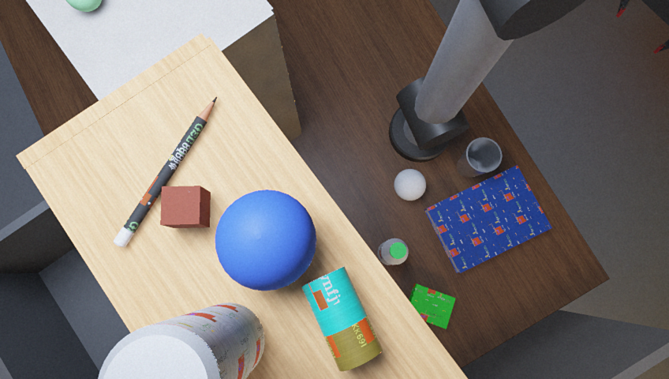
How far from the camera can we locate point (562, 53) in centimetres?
202.9

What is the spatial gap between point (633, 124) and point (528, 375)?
1.486 meters

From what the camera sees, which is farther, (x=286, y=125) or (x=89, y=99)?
(x=89, y=99)

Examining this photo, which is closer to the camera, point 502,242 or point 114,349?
point 114,349

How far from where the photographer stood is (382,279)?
0.327 metres

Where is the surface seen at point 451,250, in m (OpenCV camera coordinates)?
(0.243, 0.127, 0.928)

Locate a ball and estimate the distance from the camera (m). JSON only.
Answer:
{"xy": [409, 184], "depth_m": 0.912}

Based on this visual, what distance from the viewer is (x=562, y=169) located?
6.351ft

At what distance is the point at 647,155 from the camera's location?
6.387 feet

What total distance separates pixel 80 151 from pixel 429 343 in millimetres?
298

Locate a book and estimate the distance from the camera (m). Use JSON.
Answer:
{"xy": [487, 219], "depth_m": 0.939}

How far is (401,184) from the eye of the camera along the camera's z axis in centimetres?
91.9

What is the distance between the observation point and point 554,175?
193.1cm

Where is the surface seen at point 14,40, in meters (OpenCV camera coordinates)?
(-0.740, -0.344, 1.036)

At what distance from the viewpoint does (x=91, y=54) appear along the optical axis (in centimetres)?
52.1

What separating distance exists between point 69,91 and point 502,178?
0.980 meters

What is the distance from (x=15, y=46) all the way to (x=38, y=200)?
1.087 meters

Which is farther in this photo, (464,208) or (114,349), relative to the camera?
(464,208)

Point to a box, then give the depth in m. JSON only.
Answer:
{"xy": [431, 305], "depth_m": 0.908}

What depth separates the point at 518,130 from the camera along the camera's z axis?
77.39 inches

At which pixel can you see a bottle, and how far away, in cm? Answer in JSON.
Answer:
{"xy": [393, 252], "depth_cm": 81.9}
